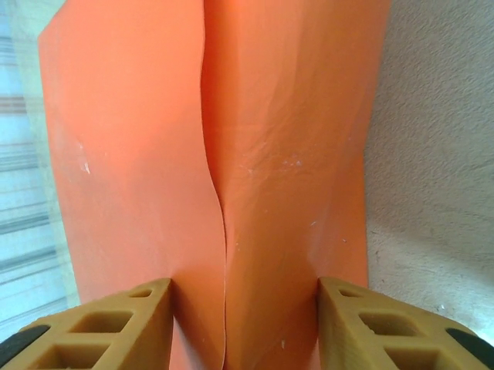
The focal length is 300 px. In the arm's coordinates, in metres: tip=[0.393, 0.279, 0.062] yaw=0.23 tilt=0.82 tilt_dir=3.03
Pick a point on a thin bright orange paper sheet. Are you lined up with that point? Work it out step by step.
Thin bright orange paper sheet: at (266, 82)
Going straight down, the gripper lands at: (247, 292)
Offset right in the picture ≈ 0.013 m
Offset up in the picture ≈ 0.061 m
Picture right, in the arm's axes = (cos(yaw), sin(yaw)) = (cos(0.23), sin(0.23)) = (0.974, 0.228)
Picture up, in the arm's axes = (-sin(yaw), cos(yaw)) = (-0.228, 0.974)
Move = offset right × picture right + offset up × picture up = 0.013 × (0.974, 0.228) + 0.061 × (-0.228, 0.974) = (-0.001, 0.062) m
Target = tip + move = (0.393, 0.279) + (-0.001, 0.062) = (0.392, 0.341) m
Length of the move = √((-0.001)² + 0.062²) = 0.062 m
Lined up (within 0.02 m)? 0.062 ≥ 0.02, so no
